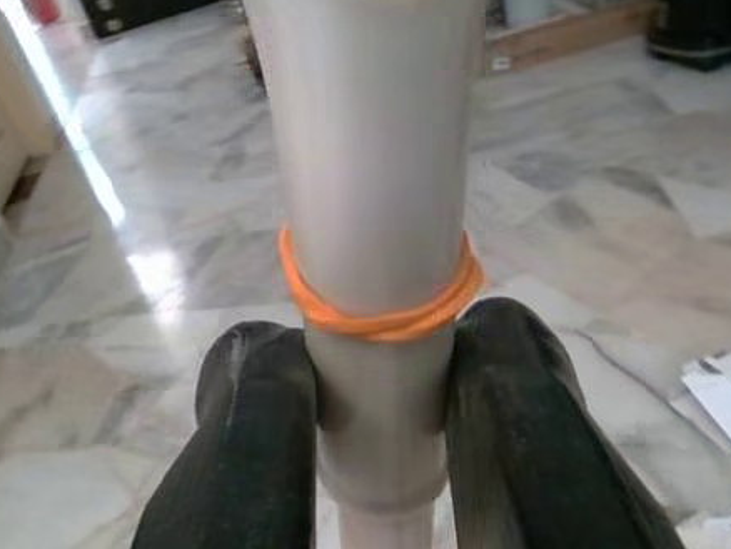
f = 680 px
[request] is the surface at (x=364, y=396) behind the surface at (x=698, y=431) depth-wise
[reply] No
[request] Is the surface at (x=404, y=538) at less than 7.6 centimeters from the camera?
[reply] No
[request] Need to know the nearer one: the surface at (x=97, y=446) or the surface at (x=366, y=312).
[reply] The surface at (x=366, y=312)
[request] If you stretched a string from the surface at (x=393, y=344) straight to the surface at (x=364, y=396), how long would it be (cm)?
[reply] About 1.0 centimeters
